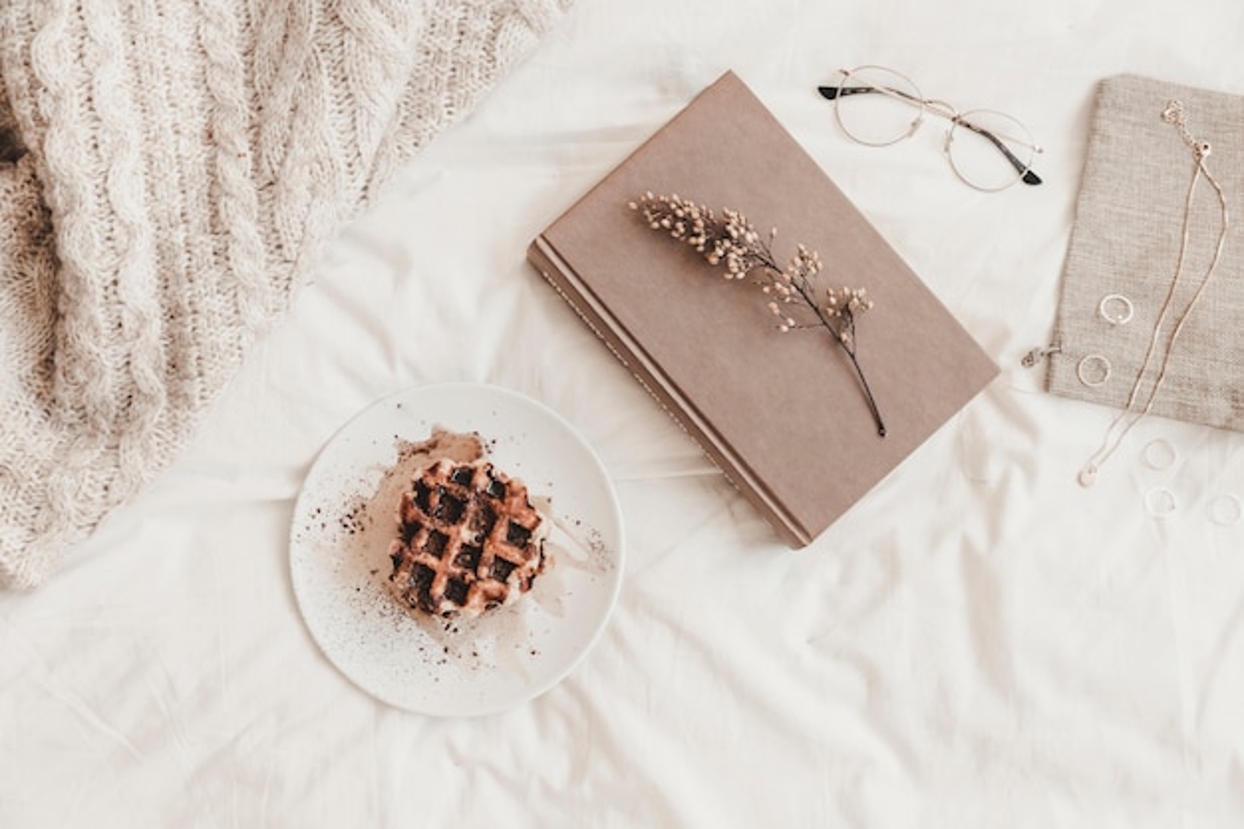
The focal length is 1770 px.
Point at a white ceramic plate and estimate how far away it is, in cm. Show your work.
Location: (489, 639)
Edges: (295, 591), (621, 519)
Span in pixels = √((621 − 295)² + (591 − 519)²) = 334 px
Actual span ≈ 19.6 cm
Depth = focal length × actual span / span in pixels = 1770 × 19.6 / 334 = 103.9 cm
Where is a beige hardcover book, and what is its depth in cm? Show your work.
Location: (732, 325)
Edges: (621, 165), (931, 496)
Span in pixels = √((931 − 621)² + (496 − 165)²) = 453 px
Actual span ≈ 26.8 cm
Depth = focal length × actual span / span in pixels = 1770 × 26.8 / 453 = 104.7 cm
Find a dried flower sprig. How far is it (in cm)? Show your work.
Location: (766, 273)
Edges: (644, 193), (885, 424)
Span in pixels = √((885 − 644)² + (424 − 193)²) = 334 px
Actual span ≈ 19.6 cm
Depth = focal length × actual span / span in pixels = 1770 × 19.6 / 334 = 103.9 cm
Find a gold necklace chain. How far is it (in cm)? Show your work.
Location: (1157, 329)
Edges: (1089, 484), (1209, 146)
Span in pixels = √((1209 − 1089)² + (484 − 146)²) = 359 px
Actual span ≈ 22.0 cm
Depth = focal length × actual span / span in pixels = 1770 × 22.0 / 359 = 108.5 cm
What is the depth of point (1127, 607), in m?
1.073
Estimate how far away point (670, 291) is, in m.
1.043
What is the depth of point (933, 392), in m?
1.054
